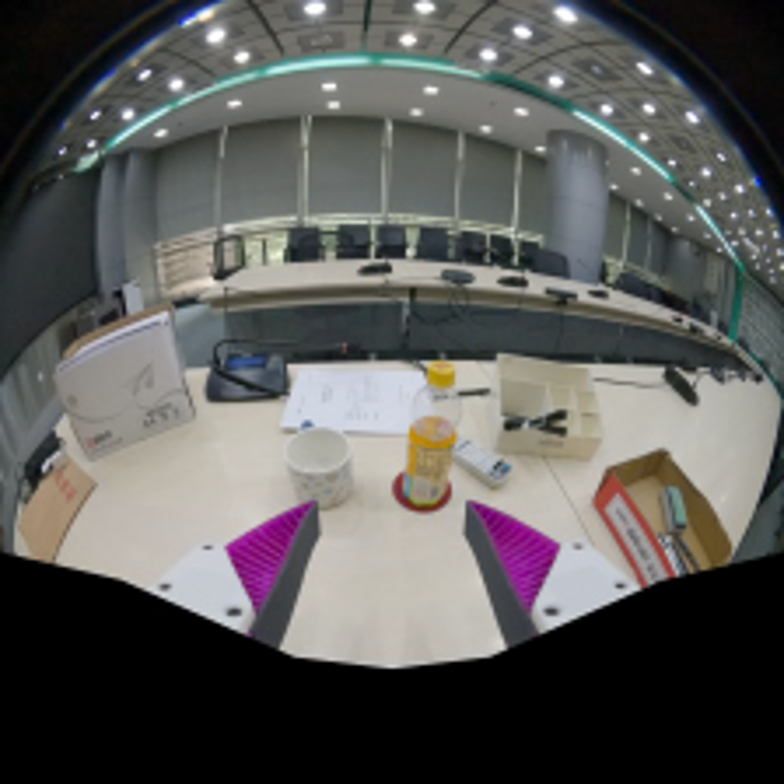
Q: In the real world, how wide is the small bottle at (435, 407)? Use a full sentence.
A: The small bottle at (435, 407) measures 0.053 meters across.
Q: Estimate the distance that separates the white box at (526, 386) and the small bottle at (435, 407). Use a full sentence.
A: The distance of the white box at (526, 386) from the small bottle at (435, 407) is about 0.307 meters.
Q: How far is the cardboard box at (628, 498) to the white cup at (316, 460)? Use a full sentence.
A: A string stretched from the cardboard box at (628, 498) to the white cup at (316, 460) would measure 0.490 meters.
